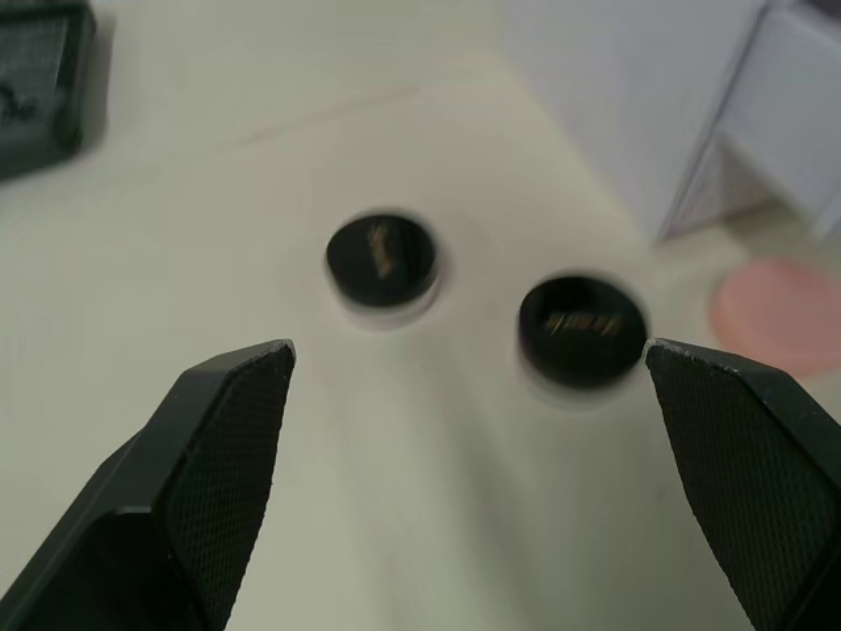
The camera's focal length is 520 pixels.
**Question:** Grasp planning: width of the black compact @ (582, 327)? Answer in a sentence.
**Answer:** From the image, the width of the black compact @ (582, 327) is estimated at 5.0 cm.

